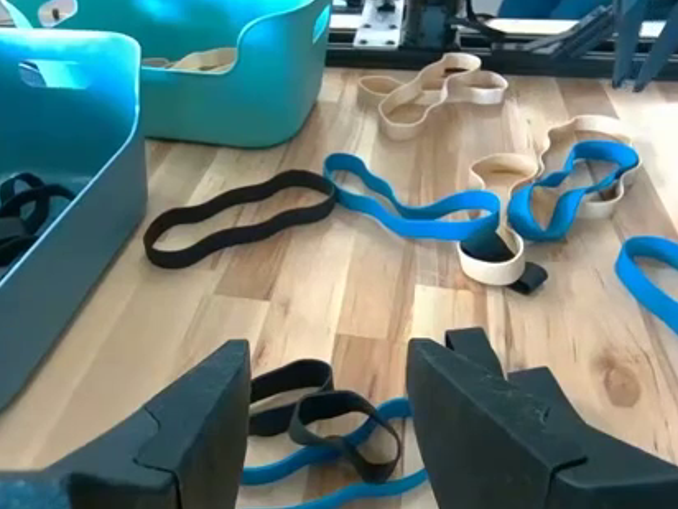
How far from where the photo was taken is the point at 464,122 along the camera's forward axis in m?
0.514

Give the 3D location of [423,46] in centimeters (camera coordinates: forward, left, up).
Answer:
(60.2, -9.1, 22.7)

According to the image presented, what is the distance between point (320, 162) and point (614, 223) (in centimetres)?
22.7

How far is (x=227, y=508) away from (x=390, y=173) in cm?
38.4

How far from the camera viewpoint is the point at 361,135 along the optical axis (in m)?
0.494

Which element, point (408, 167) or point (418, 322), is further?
point (408, 167)

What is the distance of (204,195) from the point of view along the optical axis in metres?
0.420

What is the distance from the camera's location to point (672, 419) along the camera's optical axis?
0.907ft

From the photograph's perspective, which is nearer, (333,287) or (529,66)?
(333,287)

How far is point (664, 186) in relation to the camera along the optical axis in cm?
43.6

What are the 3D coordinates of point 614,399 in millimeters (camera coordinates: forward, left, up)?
(285, -141, -75)

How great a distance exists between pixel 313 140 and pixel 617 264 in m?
0.262

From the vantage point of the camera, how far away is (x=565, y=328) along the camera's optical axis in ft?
1.052

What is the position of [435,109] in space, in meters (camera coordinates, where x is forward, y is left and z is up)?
(0.508, -0.087, 0.133)

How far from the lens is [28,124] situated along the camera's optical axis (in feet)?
1.326

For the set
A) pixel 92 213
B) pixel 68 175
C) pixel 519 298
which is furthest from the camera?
pixel 68 175

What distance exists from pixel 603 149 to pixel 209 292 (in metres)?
0.339

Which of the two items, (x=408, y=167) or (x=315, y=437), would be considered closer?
(x=315, y=437)

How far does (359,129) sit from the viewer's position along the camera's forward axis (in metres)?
0.505

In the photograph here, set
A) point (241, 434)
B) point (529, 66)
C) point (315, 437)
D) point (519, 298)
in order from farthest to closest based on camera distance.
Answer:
1. point (529, 66)
2. point (519, 298)
3. point (315, 437)
4. point (241, 434)

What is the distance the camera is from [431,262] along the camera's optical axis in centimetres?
36.3

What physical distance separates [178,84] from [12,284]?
24.3 centimetres

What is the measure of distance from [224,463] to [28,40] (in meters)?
0.404
